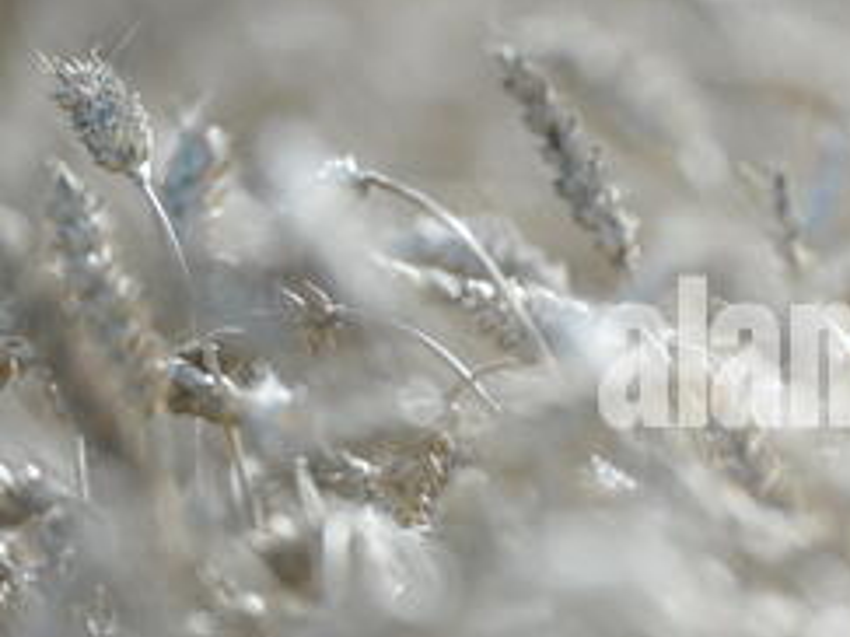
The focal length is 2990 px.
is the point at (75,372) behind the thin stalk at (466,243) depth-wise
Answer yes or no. No.
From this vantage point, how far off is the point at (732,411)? 61.9 centimetres.
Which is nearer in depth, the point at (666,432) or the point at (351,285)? The point at (666,432).
